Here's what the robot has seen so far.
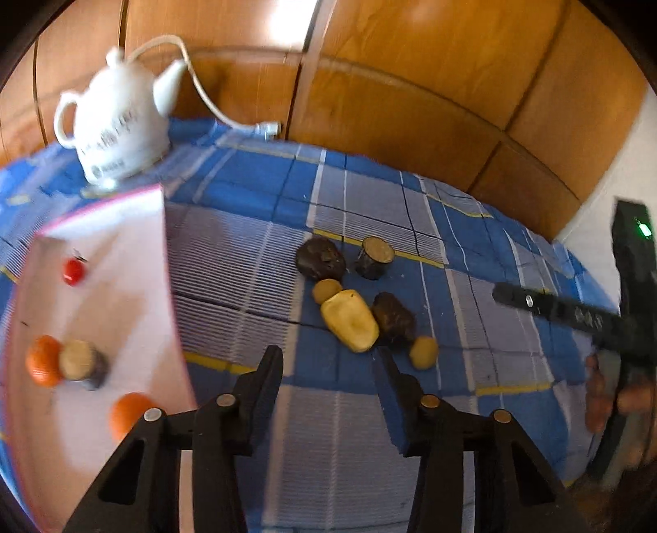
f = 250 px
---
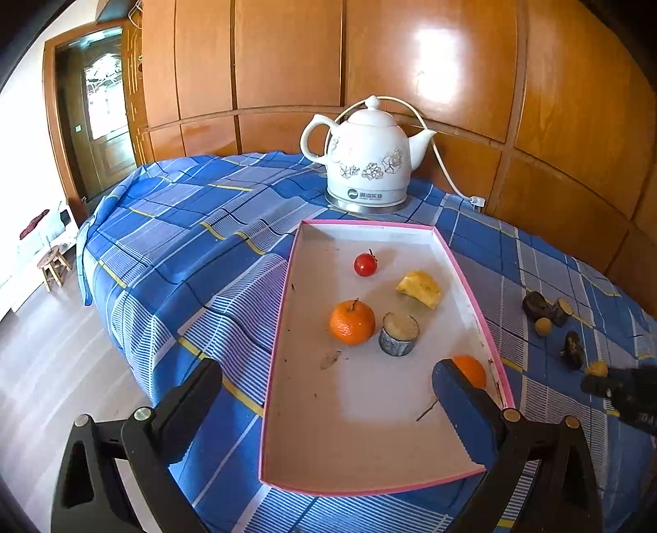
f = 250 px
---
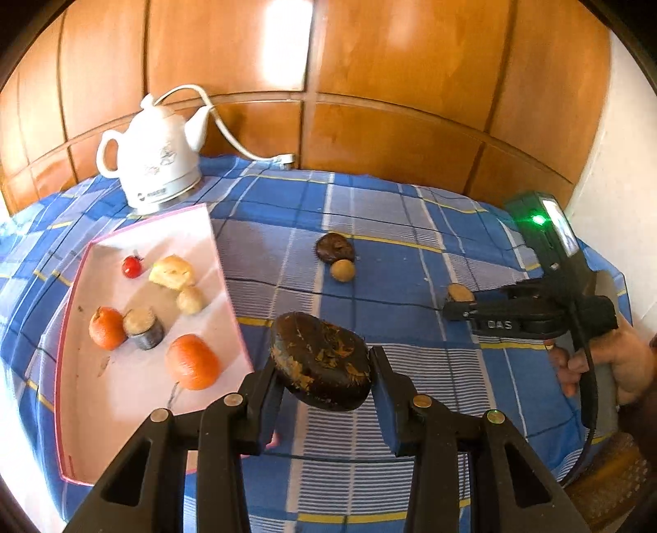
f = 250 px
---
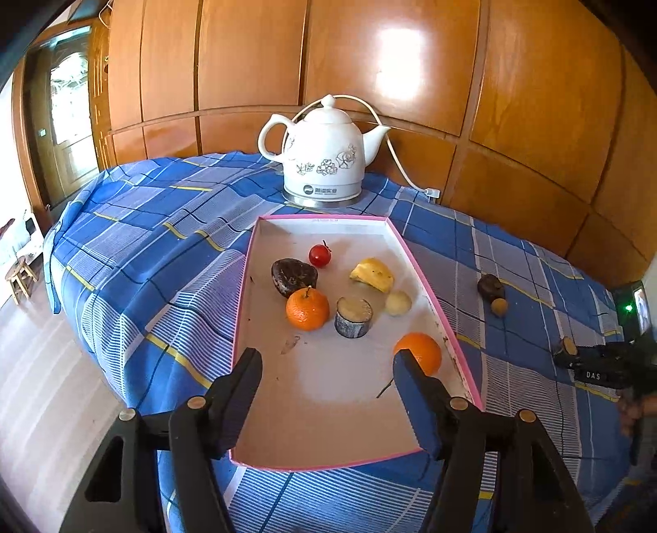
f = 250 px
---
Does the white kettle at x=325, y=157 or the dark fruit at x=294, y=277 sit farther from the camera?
the white kettle
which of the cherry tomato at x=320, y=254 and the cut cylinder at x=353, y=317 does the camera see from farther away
the cherry tomato
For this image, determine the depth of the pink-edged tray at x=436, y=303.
23.4 centimetres
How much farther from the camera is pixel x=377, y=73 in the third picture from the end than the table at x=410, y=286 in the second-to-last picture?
11.5 centimetres
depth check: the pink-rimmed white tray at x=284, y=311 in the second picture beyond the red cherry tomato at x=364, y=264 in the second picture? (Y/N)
N
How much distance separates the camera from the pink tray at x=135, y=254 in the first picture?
18.2 centimetres
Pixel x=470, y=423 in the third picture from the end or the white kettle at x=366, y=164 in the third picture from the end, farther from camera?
the white kettle at x=366, y=164 in the third picture from the end
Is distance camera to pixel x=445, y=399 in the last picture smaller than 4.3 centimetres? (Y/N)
N
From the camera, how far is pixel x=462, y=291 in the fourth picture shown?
29.8 centimetres
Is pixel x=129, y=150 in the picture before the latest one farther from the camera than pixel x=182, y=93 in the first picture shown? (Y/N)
N
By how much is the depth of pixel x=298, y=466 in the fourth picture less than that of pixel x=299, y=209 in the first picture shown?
13.0 centimetres
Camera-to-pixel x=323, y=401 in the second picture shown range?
18.0 centimetres
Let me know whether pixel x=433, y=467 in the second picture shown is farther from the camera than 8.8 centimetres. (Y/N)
Y
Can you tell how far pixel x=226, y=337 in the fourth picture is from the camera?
21.7 centimetres
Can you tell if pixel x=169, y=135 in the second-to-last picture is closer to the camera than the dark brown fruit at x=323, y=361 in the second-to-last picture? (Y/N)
N
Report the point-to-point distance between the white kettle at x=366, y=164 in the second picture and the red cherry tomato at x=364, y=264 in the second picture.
18.0 centimetres
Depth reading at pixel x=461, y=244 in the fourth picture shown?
38.5 centimetres
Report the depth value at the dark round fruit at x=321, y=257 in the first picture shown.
21.3 centimetres
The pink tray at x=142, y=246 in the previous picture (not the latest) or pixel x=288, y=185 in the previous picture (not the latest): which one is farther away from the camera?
pixel x=288, y=185 in the previous picture (not the latest)
